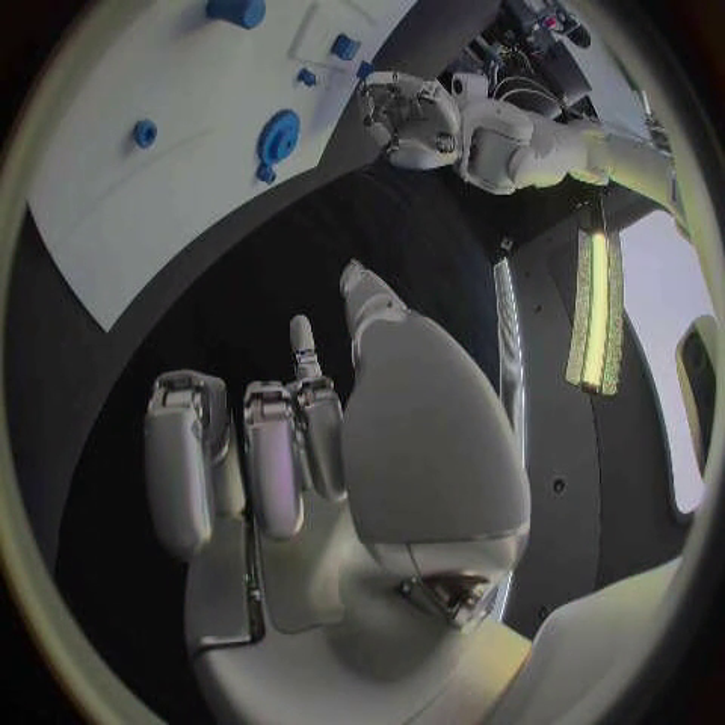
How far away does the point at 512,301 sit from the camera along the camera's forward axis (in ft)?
5.945

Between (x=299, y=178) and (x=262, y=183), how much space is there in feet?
0.496

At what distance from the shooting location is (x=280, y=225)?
38.3 cm

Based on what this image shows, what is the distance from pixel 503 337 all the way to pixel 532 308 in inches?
16.07

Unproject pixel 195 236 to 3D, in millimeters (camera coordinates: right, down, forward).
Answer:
(-193, -121, 180)

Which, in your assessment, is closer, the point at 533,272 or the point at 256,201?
the point at 256,201

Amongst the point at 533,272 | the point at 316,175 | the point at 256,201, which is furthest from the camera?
the point at 533,272

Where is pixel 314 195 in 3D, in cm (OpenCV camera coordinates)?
(-11.1, -35.5, 46.7)

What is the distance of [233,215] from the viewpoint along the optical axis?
248mm

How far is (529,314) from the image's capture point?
5.169 ft

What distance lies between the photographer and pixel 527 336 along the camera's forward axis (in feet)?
4.915

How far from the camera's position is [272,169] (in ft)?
0.680

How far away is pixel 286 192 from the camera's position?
0.342m

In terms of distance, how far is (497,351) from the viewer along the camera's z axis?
1.690 metres

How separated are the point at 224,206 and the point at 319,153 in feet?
0.673

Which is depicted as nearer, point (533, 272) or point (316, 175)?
point (316, 175)

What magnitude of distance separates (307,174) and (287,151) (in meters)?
0.193
